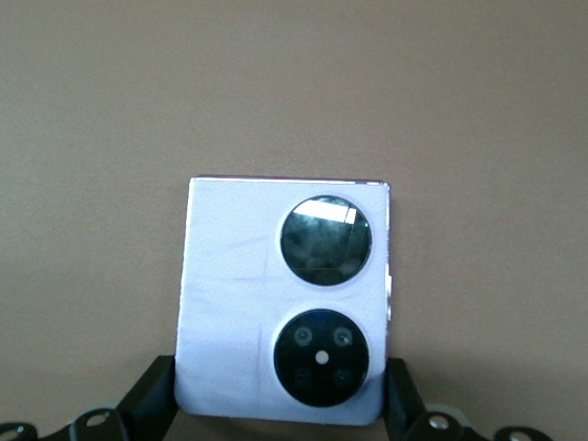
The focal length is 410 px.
From the lavender phone located at (282, 299) to the spot at (326, 371) it is 2.8 cm.
Relative to the camera, the lavender phone located at (282, 299) sits at a depth of 14.1 cm.
The spot at (481, 392) and the spot at (455, 168) sit about 8.7 cm from each other.
